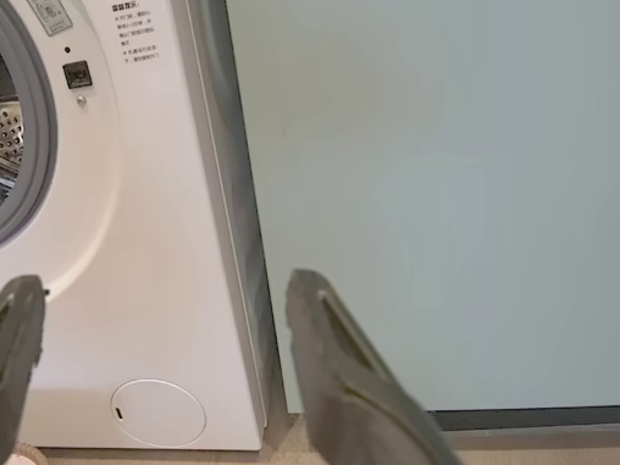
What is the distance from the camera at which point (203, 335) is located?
0.605 m

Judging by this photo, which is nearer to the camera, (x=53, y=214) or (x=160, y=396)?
(x=53, y=214)

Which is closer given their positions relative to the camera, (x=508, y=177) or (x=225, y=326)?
(x=508, y=177)

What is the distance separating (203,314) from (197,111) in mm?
211

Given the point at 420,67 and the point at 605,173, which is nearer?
the point at 420,67

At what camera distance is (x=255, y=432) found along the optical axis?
0.682 m

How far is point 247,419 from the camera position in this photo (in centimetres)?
67.2

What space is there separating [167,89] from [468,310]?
0.341m

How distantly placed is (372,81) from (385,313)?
0.745 feet

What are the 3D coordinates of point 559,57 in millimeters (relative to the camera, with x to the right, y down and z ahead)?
(179, -129, 485)

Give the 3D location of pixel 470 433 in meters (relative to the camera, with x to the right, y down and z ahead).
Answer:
(0.173, 0.226, 0.748)

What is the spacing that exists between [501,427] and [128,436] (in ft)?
1.318

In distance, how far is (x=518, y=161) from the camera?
0.526m

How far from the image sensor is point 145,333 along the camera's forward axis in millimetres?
605

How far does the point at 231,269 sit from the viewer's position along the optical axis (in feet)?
1.889

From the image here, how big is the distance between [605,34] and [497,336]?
28.0 centimetres

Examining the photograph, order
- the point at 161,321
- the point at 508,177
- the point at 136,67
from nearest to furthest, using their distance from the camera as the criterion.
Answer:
the point at 136,67
the point at 508,177
the point at 161,321

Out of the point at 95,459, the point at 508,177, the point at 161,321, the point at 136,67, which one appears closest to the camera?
the point at 136,67

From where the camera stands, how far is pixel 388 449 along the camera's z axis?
0.077 meters

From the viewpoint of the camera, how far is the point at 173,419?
67.3 centimetres

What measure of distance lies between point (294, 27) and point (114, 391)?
438 mm

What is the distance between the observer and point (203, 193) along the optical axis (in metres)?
0.519

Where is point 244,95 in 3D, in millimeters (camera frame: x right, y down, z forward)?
(-52, -110, 482)
